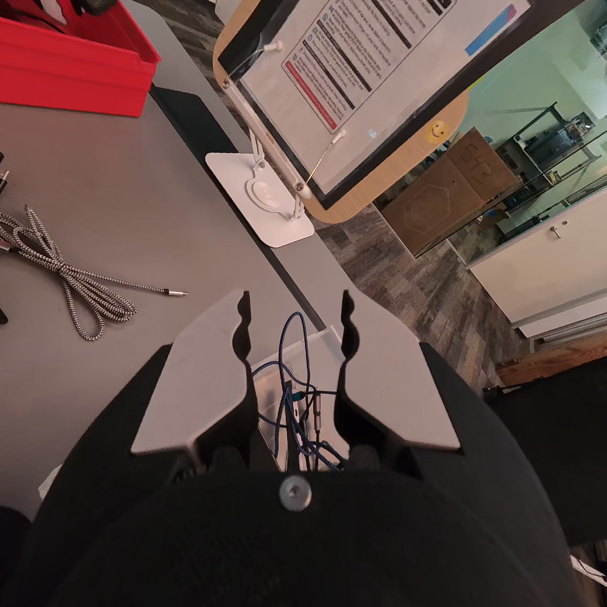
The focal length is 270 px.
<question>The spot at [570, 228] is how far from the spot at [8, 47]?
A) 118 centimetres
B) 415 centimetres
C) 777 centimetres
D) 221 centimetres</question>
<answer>B</answer>
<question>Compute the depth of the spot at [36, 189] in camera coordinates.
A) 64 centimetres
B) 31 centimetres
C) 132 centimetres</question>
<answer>B</answer>
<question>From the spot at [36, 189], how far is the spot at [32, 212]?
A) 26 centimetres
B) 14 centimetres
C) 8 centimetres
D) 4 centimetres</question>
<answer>D</answer>
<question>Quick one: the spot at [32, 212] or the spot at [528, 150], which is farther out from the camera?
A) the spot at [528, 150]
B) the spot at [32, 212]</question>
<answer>A</answer>
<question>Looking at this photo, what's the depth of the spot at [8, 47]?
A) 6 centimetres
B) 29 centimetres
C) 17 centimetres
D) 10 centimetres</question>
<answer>B</answer>
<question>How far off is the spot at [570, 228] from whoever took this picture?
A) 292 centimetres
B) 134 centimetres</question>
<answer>A</answer>
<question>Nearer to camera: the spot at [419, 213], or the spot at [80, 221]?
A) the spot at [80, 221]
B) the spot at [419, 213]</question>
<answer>A</answer>
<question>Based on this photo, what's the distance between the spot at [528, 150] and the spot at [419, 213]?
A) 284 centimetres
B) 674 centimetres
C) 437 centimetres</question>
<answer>C</answer>
